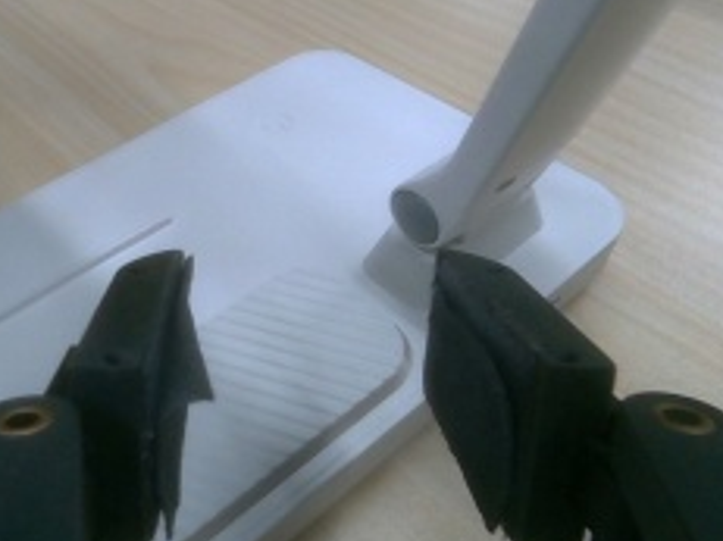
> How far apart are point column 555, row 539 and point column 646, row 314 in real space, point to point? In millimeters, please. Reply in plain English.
The straight-line distance between point column 555, row 539 and point column 646, row 314 is 124 millimeters.
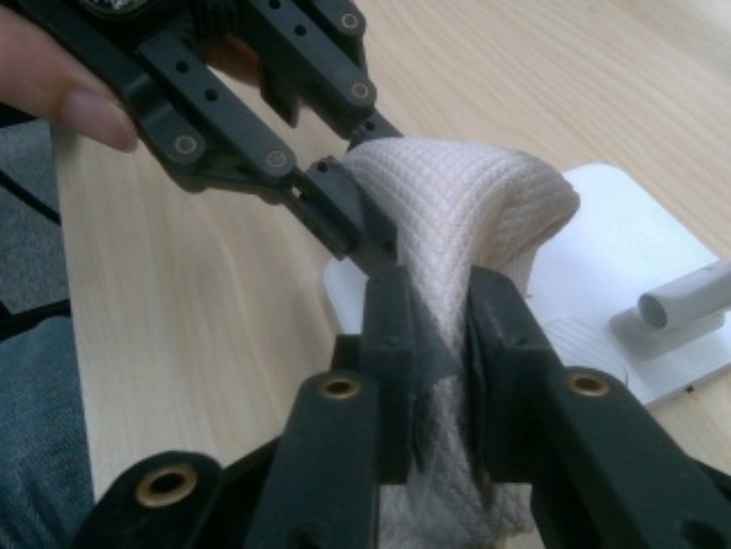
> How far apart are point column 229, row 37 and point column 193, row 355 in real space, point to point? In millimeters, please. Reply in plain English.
The straight-line distance between point column 229, row 37 and point column 193, row 355 is 138 millimeters.
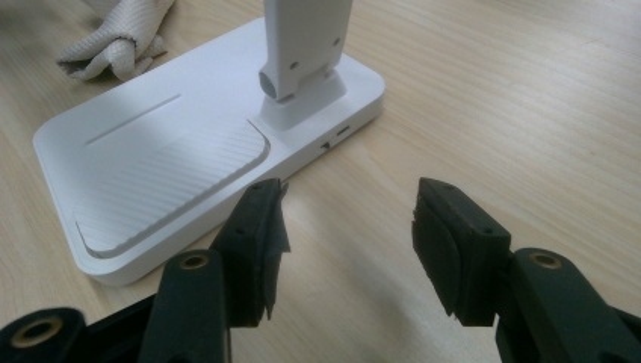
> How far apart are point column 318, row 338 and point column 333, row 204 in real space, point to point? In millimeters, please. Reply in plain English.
The straight-line distance between point column 318, row 338 and point column 333, row 204 is 60 millimeters.
